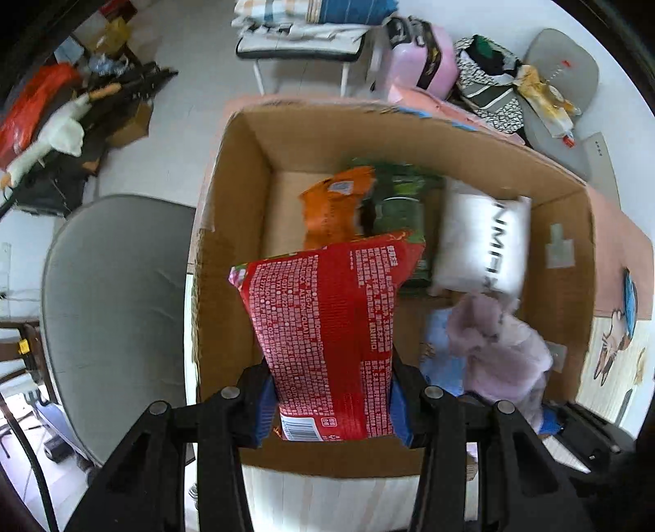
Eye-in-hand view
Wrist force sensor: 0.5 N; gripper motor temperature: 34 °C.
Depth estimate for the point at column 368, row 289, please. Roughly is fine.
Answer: 86 mm
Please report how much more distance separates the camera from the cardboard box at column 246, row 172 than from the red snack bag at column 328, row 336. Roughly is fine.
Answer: 96 mm
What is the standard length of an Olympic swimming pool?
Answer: 50 metres
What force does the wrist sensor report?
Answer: The wrist sensor reports a force of 0.5 N.
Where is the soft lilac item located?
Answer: Inside the open cardboard box
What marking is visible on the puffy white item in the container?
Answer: It bears large black capital letters.
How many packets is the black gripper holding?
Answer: The gripper is holding one packet.
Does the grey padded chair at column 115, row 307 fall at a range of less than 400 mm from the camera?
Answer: yes
